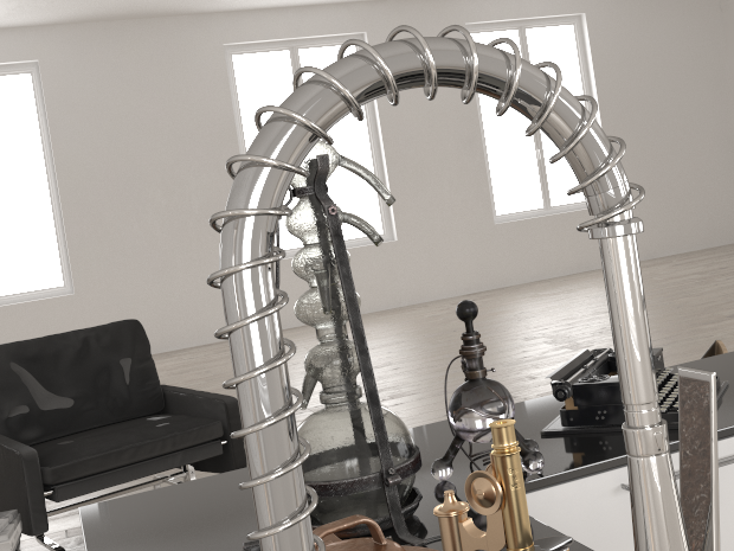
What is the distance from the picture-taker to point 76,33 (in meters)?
11.9

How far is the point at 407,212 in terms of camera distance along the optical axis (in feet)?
43.0

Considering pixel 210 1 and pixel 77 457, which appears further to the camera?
pixel 210 1

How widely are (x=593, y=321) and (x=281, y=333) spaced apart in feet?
30.2

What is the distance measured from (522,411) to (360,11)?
1114 centimetres

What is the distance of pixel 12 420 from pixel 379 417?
3892 mm

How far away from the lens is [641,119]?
554 inches

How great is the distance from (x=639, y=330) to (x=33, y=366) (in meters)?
5.11

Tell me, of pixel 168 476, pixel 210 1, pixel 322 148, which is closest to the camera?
pixel 322 148

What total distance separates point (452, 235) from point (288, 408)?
12974 mm

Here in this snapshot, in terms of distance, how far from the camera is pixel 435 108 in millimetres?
13178

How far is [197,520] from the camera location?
1895 millimetres

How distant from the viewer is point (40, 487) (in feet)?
14.6

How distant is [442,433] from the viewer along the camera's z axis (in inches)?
88.1

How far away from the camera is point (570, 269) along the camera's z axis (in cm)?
1380

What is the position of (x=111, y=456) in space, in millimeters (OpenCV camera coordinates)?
(-1072, 761, 4589)

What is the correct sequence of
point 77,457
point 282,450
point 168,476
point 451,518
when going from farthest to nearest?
point 168,476, point 77,457, point 451,518, point 282,450

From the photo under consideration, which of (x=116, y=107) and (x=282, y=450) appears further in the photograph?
(x=116, y=107)

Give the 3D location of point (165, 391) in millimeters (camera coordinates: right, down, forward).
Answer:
(-1023, 587, 5492)

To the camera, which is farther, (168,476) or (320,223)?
(168,476)

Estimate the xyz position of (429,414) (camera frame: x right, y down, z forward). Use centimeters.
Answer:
(40, 87, 665)

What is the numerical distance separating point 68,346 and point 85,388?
0.23 m

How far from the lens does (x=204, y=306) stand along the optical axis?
12401 mm
